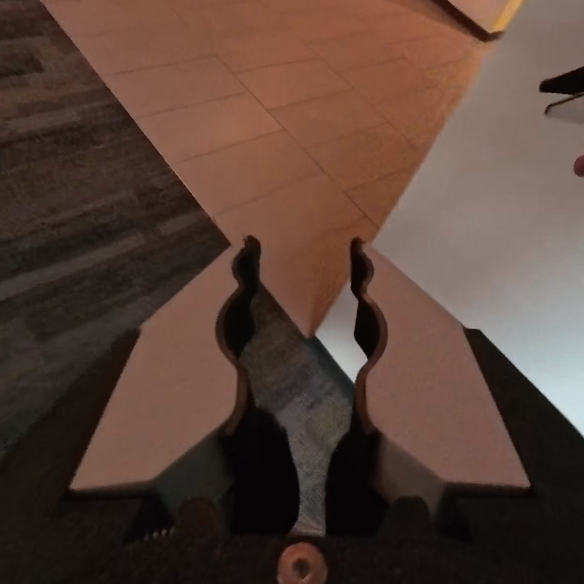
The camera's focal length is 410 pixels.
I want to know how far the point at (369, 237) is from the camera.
1.72m

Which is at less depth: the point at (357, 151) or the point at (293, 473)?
the point at (293, 473)

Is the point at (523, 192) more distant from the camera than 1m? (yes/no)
no

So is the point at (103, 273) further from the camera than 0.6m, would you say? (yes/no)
yes

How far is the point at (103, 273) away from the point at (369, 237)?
1.04m

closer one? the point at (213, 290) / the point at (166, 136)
the point at (213, 290)

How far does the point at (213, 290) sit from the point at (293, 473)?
1.15m

